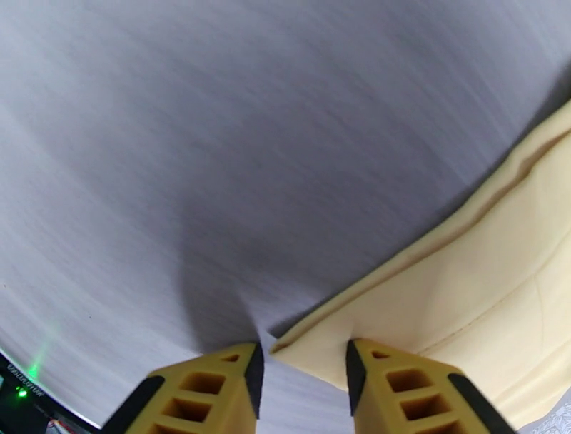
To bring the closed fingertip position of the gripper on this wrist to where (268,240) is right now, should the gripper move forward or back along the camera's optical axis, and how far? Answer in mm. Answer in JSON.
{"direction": "back", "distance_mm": 20}

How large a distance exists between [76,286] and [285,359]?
0.245ft

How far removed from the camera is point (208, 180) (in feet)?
0.208

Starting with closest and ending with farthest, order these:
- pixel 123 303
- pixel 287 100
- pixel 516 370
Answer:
pixel 287 100
pixel 123 303
pixel 516 370

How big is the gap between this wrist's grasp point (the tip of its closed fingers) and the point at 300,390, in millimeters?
21

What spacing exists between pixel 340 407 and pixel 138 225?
0.352ft

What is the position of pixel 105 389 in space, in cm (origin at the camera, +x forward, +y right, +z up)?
(10.5, -9.5, -8.9)

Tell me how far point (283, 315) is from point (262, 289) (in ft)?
0.037

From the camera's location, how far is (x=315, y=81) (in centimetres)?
5.5

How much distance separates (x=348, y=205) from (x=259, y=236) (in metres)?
0.022

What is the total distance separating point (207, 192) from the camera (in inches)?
2.54

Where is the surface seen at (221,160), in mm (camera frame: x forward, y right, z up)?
(62, -15, 11)

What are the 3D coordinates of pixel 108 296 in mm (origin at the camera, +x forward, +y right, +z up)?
(77, -58, -26)

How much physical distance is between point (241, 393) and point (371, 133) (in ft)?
0.216

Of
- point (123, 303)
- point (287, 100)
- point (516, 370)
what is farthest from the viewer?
point (516, 370)

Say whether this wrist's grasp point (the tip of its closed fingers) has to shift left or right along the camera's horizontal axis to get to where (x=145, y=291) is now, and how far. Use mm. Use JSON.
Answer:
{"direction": "left", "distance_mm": 45}

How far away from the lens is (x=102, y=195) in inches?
2.50

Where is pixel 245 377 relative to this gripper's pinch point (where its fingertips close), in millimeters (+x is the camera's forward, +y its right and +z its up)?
(-24, -14, 7)

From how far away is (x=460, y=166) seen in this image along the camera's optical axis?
0.208 ft

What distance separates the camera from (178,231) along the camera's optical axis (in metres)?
0.068

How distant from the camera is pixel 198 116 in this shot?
0.188 feet

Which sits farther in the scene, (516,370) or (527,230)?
(516,370)

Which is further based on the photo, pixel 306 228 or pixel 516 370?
pixel 516 370

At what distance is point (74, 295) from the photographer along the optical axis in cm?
7.8

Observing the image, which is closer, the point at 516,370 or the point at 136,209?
the point at 136,209

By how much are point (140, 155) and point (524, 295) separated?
0.135 meters

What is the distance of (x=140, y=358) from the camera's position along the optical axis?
0.091 m
